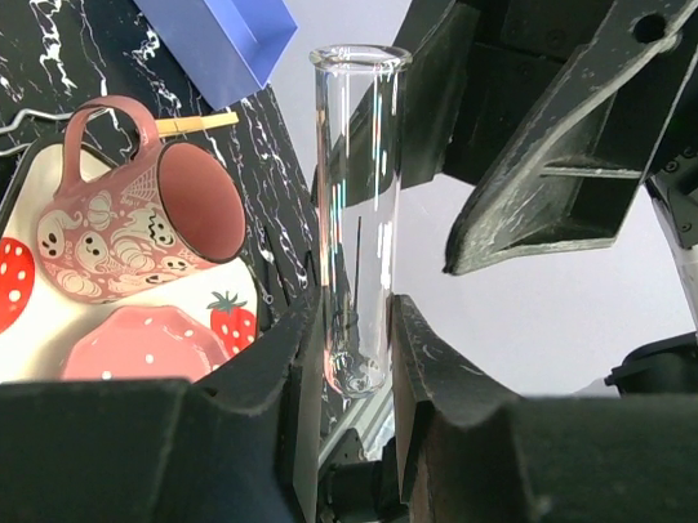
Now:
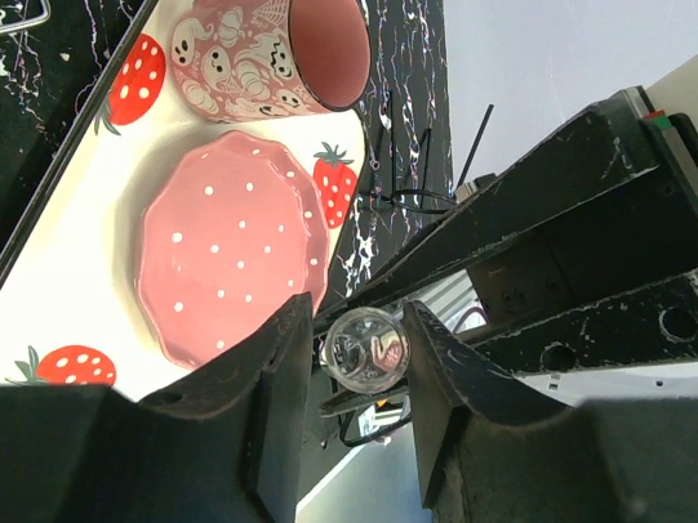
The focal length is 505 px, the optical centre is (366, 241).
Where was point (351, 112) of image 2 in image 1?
[237, 259]
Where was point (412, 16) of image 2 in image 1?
[265, 156]
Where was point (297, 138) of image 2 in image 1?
[187, 296]
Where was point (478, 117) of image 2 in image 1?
[352, 229]
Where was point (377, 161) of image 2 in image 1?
[269, 295]
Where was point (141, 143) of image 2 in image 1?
[19, 348]
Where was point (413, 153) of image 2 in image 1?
[301, 278]
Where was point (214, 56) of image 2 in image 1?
[88, 241]
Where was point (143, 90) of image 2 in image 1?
[14, 293]
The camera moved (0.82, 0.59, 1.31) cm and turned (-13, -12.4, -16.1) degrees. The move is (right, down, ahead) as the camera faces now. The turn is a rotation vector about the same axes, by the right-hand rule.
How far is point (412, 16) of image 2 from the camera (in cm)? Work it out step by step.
Match in image 1: (265, 156)
Lens distortion: small
Without the rotation = (265, 156) rotated by (13, 12.4, 16.1) degrees = (417, 23)
Parallax in y = 23 − 16 = 7 px, too small to triangulate
Depth by eye ≈ 63.8 cm
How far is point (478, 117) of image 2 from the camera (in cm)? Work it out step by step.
Match in image 1: (352, 229)
Lens distortion: small
Without the rotation = (352, 229) rotated by (13, 12.4, 16.1) degrees = (484, 124)
Parallax in y = 124 − 117 = 7 px, too small to triangulate
Depth by eye ≈ 77.4 cm
